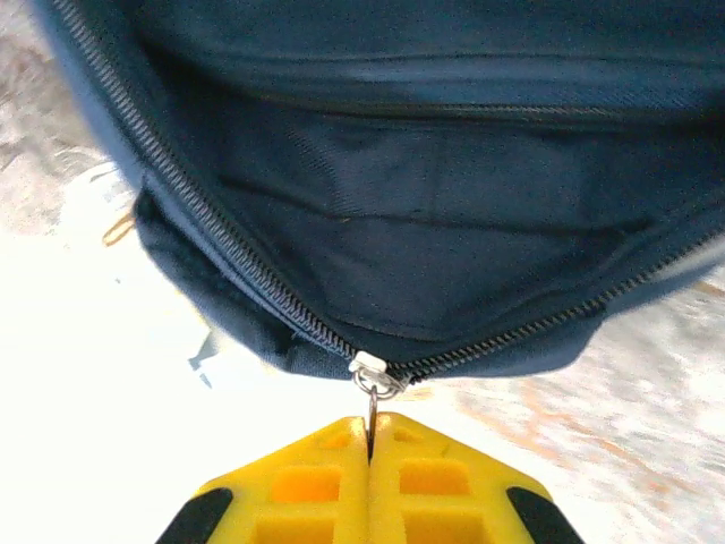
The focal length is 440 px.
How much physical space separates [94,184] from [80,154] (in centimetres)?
2.7

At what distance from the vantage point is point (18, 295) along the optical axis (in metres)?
0.24

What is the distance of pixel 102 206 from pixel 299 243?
107 millimetres

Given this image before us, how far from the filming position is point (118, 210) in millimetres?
205

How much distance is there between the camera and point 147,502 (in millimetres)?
216

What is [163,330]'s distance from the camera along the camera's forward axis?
8.59 inches

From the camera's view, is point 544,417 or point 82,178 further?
point 82,178

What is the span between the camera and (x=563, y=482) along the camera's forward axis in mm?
178

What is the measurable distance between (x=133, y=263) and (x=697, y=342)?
0.24m

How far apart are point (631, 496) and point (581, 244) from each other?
10.6 cm

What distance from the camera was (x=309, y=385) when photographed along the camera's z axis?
0.660 ft

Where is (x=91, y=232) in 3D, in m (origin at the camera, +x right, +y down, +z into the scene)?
(-0.132, -0.019, 0.212)

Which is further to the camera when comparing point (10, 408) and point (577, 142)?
point (10, 408)

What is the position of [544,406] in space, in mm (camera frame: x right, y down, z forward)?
(74, 55, 180)

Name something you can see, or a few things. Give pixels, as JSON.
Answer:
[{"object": "silver slider", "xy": [374, 375]}, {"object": "student bag", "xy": [431, 227]}]

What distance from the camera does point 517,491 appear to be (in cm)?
6.2

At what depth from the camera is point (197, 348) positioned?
21.4 cm

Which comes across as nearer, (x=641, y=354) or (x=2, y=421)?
(x=641, y=354)
